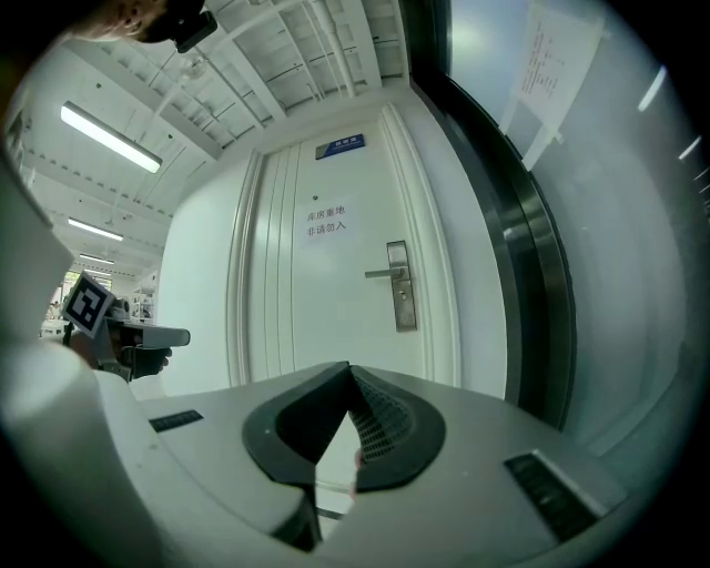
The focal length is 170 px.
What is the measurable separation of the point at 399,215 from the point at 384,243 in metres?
0.138

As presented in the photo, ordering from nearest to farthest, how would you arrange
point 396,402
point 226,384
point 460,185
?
point 396,402
point 460,185
point 226,384

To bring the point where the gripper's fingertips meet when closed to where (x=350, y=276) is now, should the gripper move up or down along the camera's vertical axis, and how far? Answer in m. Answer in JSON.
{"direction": "up", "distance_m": 0.076}

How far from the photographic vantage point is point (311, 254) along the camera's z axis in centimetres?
71.7

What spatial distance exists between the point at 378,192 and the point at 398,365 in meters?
0.712

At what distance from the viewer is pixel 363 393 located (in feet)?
0.275

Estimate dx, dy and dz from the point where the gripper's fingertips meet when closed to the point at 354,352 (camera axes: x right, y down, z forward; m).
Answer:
(0.007, 0.207, 0.490)

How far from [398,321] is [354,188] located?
62.0 cm

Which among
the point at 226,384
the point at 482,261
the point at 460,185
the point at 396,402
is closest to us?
the point at 396,402

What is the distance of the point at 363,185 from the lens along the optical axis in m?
0.715

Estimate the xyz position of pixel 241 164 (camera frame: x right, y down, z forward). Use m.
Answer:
(-0.872, -0.910, 0.984)

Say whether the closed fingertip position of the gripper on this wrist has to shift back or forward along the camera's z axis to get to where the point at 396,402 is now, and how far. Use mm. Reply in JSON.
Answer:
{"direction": "back", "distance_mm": 44}

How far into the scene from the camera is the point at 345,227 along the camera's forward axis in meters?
0.697

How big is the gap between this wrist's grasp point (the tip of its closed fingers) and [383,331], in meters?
0.506

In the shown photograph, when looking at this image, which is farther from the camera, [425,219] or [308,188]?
[308,188]

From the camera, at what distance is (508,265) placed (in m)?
0.427

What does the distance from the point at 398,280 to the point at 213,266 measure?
104.6 cm

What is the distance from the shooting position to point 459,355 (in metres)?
0.458

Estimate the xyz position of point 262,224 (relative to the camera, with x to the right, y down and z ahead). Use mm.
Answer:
(-510, -322, 834)

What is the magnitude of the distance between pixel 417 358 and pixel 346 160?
980 millimetres

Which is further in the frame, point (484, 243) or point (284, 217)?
point (284, 217)

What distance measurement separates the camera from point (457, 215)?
550 millimetres

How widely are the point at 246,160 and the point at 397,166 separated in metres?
1.139

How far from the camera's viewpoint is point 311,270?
702 mm

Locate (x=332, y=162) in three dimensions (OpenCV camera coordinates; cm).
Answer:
(-12.0, -65.3, 79.1)

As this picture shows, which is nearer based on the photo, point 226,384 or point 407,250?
point 407,250

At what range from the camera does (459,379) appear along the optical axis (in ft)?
1.457
